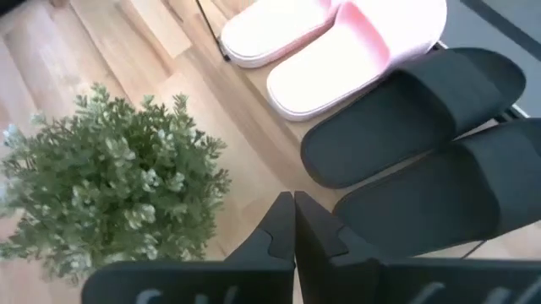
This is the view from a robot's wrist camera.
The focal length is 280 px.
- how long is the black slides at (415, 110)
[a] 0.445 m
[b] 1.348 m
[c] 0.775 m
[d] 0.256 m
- [d] 0.256 m
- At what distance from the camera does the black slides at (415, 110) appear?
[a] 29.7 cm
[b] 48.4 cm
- [a] 29.7 cm
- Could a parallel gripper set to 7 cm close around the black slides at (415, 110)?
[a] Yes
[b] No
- [b] No
